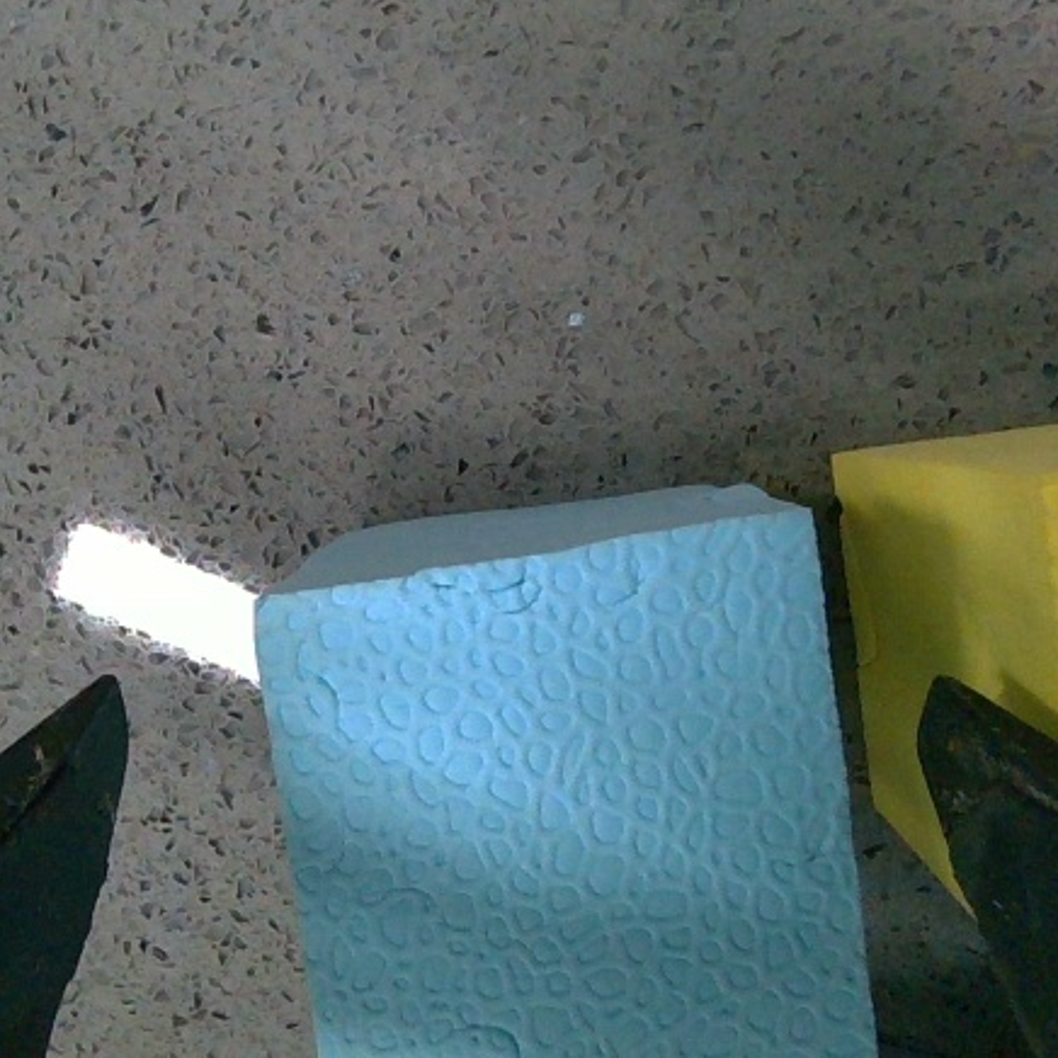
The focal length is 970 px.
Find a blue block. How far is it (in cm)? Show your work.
Location: (561, 768)
Edges: (287, 832), (843, 764)
Apparent span = √((843 − 287)² + (832 − 764)²) = 560 px
True span ≈ 5.6 cm
Distance from the camera = focal length × true span ÷ apparent span = 970 × 5.6 ÷ 560 = 9.7 cm
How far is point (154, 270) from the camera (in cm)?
15.9
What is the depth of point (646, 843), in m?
0.096
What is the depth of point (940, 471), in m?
0.113
